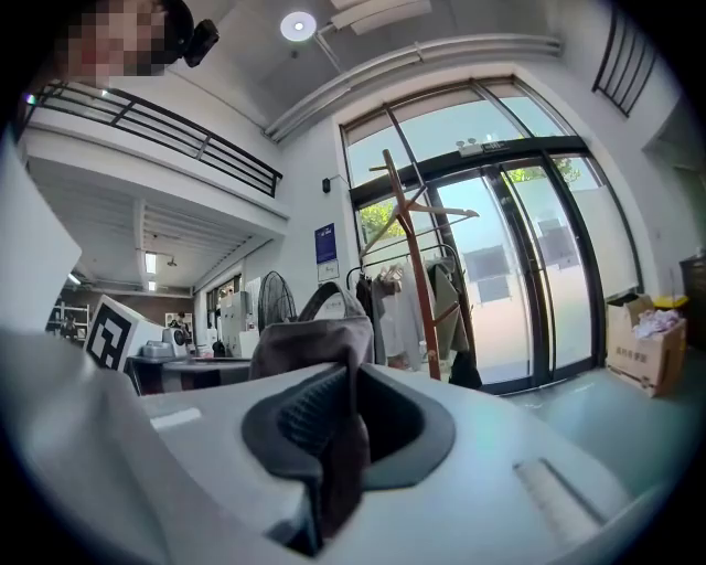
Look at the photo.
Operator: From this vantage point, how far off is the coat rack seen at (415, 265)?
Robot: 0.48 m.
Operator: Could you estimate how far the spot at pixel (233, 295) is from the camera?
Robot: 2.04 m.
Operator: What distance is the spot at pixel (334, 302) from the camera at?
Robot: 1.74 m.
